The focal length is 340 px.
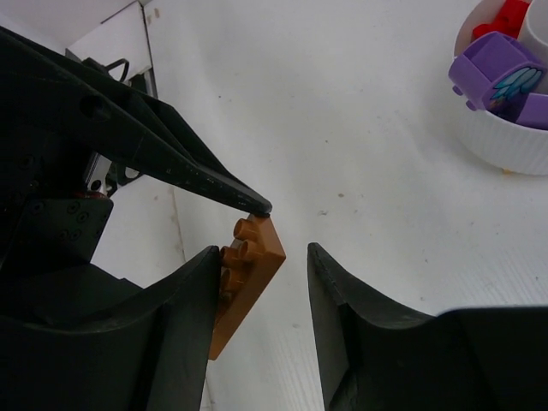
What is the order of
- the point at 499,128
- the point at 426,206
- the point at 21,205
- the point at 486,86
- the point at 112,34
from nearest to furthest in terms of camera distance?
1. the point at 21,205
2. the point at 486,86
3. the point at 499,128
4. the point at 426,206
5. the point at 112,34

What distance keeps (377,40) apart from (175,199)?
0.326m

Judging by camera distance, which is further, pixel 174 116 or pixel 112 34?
pixel 112 34

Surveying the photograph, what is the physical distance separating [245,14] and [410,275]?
45.0 centimetres

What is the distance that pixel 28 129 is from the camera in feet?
0.398

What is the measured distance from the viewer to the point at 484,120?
245 millimetres

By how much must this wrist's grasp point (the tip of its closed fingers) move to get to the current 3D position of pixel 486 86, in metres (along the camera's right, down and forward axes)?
(0.139, -0.097, 0.063)

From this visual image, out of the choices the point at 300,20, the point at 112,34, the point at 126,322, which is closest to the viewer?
the point at 126,322

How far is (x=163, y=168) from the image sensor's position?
0.127 meters

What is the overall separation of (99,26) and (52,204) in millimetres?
690

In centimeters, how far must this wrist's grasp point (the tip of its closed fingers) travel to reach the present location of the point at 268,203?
2.2

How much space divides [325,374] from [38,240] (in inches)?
5.24

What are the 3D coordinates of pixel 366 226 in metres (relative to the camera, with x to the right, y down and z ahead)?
(0.092, 0.019, 0.345)

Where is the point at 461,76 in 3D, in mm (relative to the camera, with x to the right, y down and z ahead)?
(125, -88, 225)

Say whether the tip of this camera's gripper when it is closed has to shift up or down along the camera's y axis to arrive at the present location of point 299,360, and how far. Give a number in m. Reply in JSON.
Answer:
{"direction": "down", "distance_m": 0.130}

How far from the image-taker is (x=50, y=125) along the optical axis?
0.347 ft

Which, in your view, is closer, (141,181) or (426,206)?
(426,206)

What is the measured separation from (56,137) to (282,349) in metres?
0.278

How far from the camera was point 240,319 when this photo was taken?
14.7 centimetres

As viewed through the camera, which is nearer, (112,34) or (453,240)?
(453,240)

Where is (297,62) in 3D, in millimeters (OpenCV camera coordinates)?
(29, -194, 448)

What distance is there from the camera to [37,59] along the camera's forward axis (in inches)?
3.83

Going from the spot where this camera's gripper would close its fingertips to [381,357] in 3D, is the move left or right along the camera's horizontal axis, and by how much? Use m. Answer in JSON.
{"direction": "right", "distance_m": 0.021}

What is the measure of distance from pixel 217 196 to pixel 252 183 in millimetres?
277

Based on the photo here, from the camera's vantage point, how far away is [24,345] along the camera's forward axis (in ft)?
0.130

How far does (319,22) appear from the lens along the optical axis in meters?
0.454

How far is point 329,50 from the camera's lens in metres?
0.433
